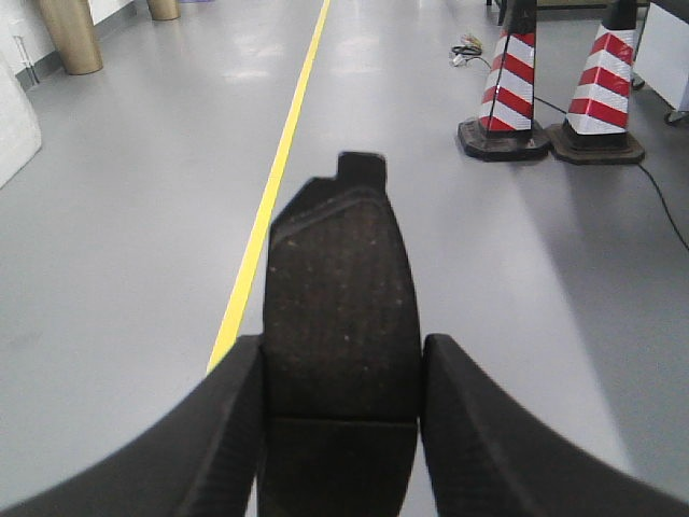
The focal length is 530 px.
| more remote of the groove at column 338, row 420 and the point at column 226, row 365 | the groove at column 338, row 420 |
| the point at column 403, row 467 depth (from camera) | 12.8 centimetres |
| distance from camera to the point at column 25, row 126 | 246.3 centimetres |
| the point at column 629, row 226 depth estimate | 187.6 centimetres |
| the point at column 242, row 282 observed depth | 170.4 centimetres |
